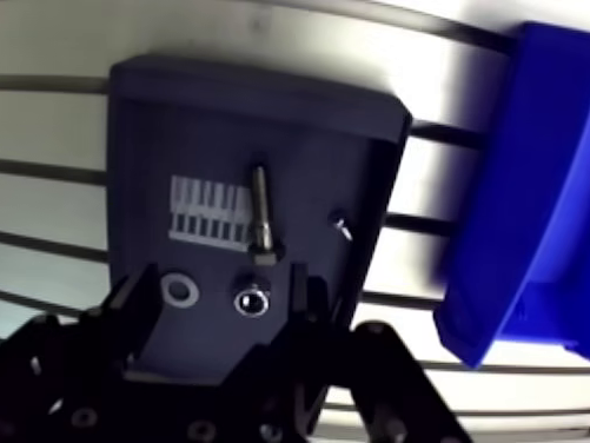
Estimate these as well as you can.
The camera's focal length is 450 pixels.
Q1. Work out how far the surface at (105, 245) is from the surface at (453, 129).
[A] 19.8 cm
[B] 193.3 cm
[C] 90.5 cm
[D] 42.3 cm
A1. [A] 19.8 cm

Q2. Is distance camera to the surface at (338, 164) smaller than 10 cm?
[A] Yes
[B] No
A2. [B] No

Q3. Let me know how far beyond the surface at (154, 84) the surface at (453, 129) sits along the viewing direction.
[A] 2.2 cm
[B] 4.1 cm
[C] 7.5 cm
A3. [B] 4.1 cm

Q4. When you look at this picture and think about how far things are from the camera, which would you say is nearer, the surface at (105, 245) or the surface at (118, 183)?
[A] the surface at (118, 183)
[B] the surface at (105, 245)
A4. [A] the surface at (118, 183)

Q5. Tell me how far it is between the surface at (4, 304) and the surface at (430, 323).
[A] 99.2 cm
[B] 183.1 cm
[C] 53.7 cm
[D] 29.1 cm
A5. [D] 29.1 cm

